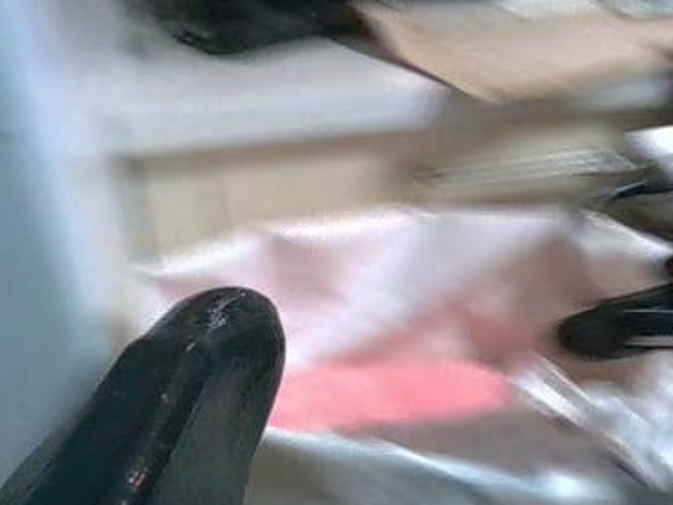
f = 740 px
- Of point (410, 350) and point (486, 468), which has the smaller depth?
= point (486, 468)
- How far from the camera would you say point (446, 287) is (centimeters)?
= 61.0
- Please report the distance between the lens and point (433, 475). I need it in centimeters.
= 30.7
